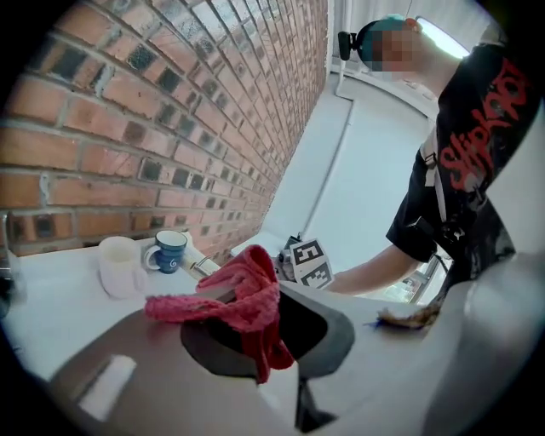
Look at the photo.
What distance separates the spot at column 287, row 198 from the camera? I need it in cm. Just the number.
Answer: 113.3
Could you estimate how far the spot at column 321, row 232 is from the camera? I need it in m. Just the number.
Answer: 1.066
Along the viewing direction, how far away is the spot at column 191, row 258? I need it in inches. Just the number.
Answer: 12.2
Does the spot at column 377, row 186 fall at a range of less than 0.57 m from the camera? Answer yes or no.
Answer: no
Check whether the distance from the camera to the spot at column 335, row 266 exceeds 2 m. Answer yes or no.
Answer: no
